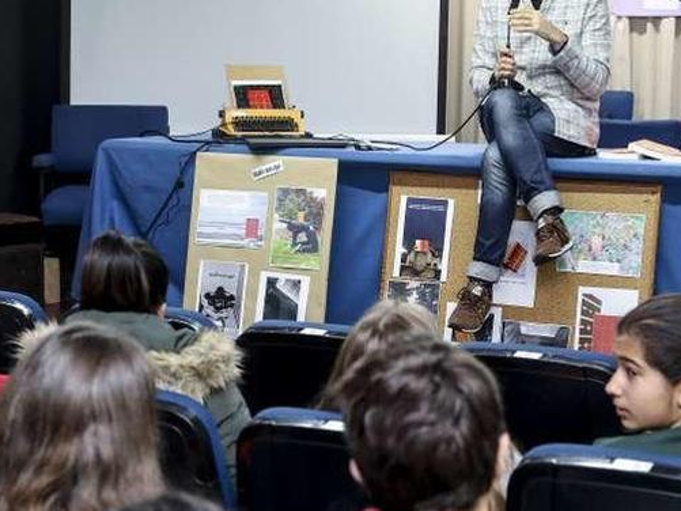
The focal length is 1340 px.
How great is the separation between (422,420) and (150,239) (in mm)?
3736

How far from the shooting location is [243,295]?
15.7 ft

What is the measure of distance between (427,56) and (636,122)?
99cm

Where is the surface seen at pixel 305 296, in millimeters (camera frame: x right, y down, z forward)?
(-123, 145, 4691)

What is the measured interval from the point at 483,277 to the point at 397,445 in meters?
2.99

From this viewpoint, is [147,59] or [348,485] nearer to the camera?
[348,485]

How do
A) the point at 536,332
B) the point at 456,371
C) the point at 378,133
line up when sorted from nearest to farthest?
1. the point at 456,371
2. the point at 536,332
3. the point at 378,133

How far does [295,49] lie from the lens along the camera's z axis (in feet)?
21.7

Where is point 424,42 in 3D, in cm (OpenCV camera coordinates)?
(38, -97, 616)

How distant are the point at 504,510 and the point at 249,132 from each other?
299cm

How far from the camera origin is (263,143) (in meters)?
4.73

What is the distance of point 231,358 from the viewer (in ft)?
8.76

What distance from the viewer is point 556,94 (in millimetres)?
4394

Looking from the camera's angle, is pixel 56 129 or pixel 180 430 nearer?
pixel 180 430

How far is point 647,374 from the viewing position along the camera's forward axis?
238 cm

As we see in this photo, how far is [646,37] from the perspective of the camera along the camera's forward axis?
7.19m

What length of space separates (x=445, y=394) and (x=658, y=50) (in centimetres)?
612

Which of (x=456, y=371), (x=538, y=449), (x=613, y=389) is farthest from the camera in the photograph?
(x=613, y=389)

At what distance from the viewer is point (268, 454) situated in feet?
7.22

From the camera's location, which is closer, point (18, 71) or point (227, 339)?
point (227, 339)

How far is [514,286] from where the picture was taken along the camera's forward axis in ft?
14.6

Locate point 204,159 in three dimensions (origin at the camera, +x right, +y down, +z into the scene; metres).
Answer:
(-0.49, -0.35, 4.84)

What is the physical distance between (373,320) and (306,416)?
324 mm
